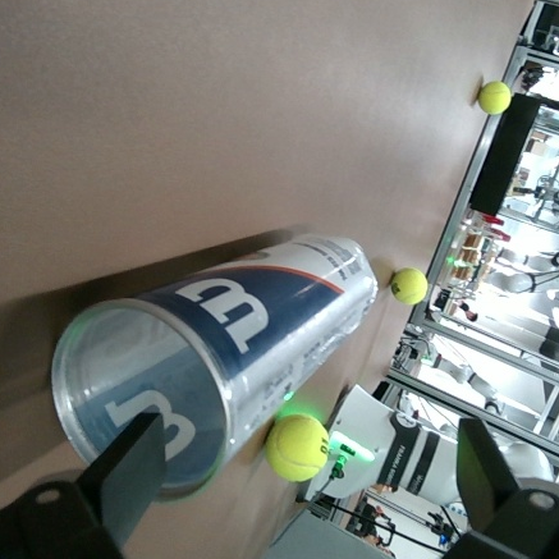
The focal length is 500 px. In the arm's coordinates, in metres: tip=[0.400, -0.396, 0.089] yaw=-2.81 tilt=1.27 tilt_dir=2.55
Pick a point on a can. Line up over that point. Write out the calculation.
Can: at (206, 351)
Going straight down, the gripper lands at: (216, 396)
Error right in the image ≈ 0.010 m (as if seen from straight overhead; perspective puts the point's pixel left of the landing spot)
Error up in the image ≈ 0.010 m
Image right, in the arm's axes = (cos(yaw), sin(yaw)) = (cos(-2.81), sin(-2.81)) = (-0.946, -0.326)
Image up, in the arm's axes = (-sin(yaw), cos(yaw)) = (0.326, -0.946)
Move = error right * image right + error up * image up = 0.010 * (-0.946, -0.326) + 0.010 * (0.326, -0.946) = (-0.006, -0.013) m
Goal = tip + move = (0.400, -0.396) + (-0.006, -0.013) = (0.394, -0.409) m
Length of the move = sqrt((-0.006)^2 + (-0.013)^2) = 0.014 m
Lined up before moving (within 0.02 m)? 0.014 < 0.02, so yes
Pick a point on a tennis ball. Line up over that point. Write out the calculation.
Tennis ball: at (297, 438)
Going straight down, the gripper lands at: (216, 396)
Error right in the image ≈ 0.067 m
Error up in the image ≈ -0.342 m
Image right, in the arm's axes = (cos(yaw), sin(yaw)) = (cos(-2.81), sin(-2.81)) = (-0.946, -0.326)
Image up, in the arm's axes = (-sin(yaw), cos(yaw)) = (0.326, -0.946)
Move = error right * image right + error up * image up = 0.067 * (-0.946, -0.326) + (-0.342) * (0.326, -0.946) = (-0.175, 0.302) m
Goal = tip + move = (0.400, -0.396) + (-0.175, 0.302) = (0.225, -0.094) m
Length of the move = sqrt((-0.175)^2 + 0.302^2) = 0.349 m
Lined up before moving (within 0.02 m)? 0.349 >= 0.02, so no
